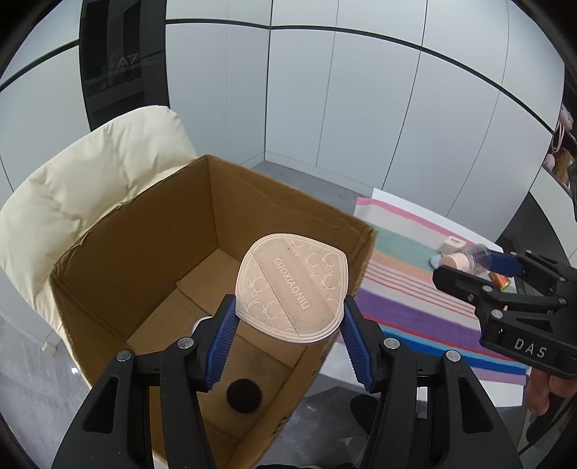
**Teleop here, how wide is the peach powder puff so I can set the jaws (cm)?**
6.1 cm

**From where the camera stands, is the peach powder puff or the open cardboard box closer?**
the peach powder puff

